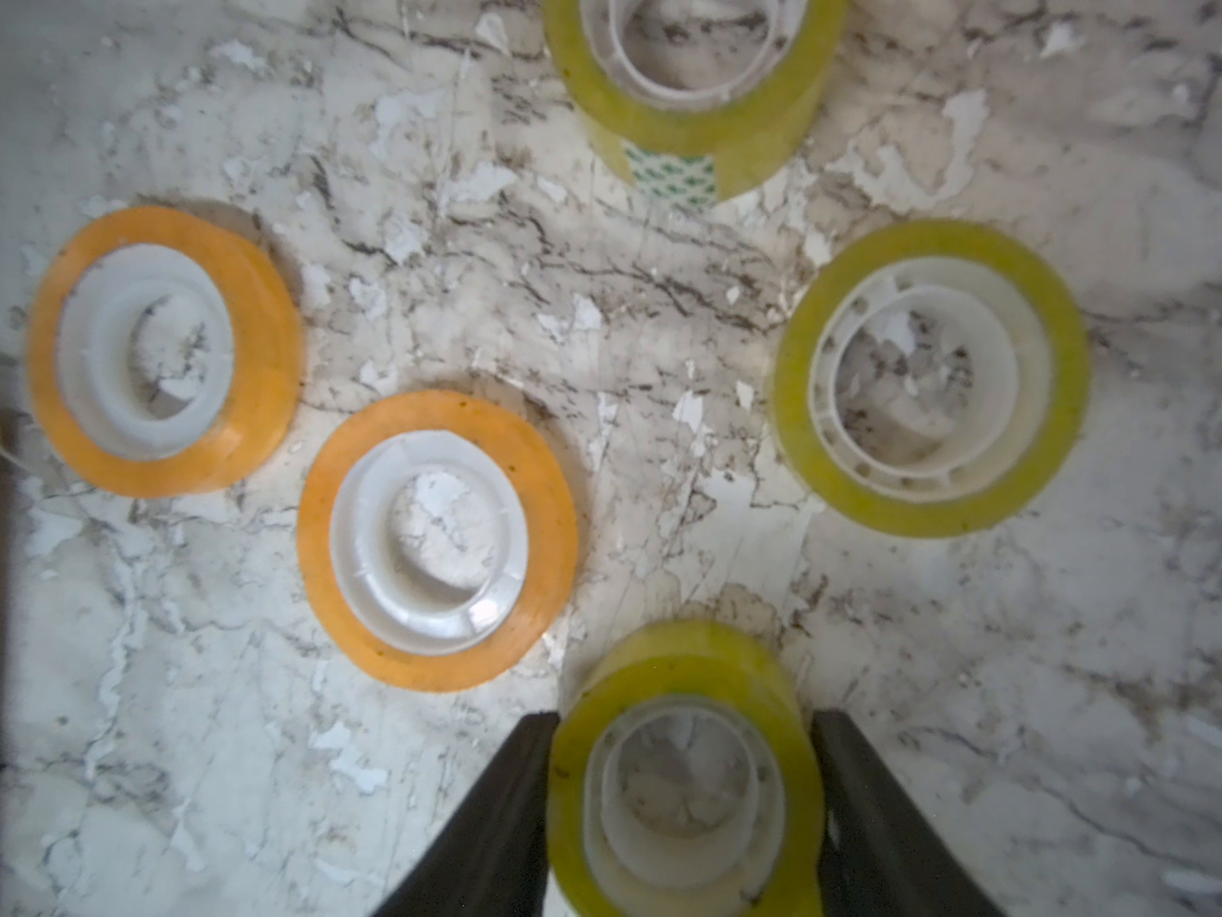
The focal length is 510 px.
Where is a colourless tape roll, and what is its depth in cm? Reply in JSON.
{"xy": [934, 354], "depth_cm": 9.5}
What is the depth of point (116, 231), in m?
0.10
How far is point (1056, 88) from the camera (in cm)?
9.1
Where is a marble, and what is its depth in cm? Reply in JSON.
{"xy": [1117, 676], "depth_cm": 9.4}
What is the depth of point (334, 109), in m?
0.10
